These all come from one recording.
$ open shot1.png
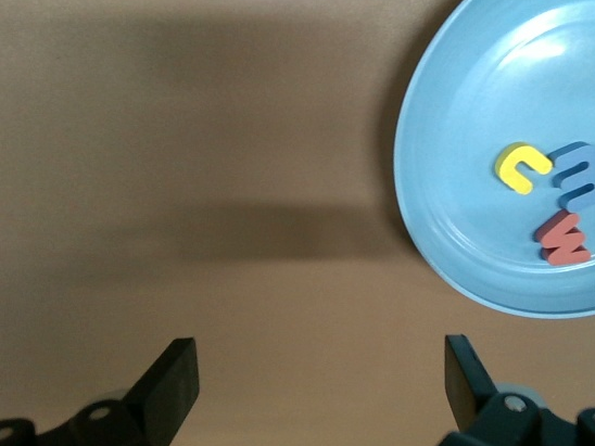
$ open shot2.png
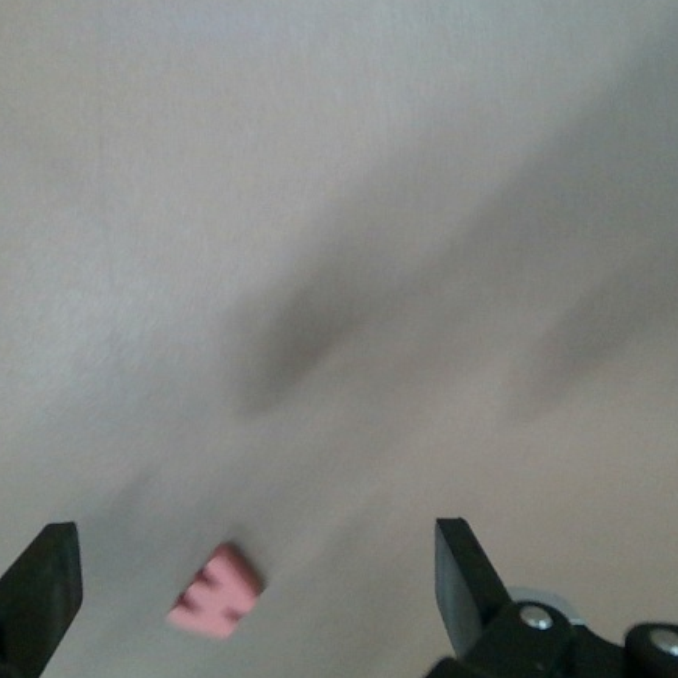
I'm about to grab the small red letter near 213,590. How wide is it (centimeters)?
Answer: 2.4 cm
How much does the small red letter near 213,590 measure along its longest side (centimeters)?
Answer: 3.6 cm
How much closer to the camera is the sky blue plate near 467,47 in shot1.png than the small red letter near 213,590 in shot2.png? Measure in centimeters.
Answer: 3.2 cm
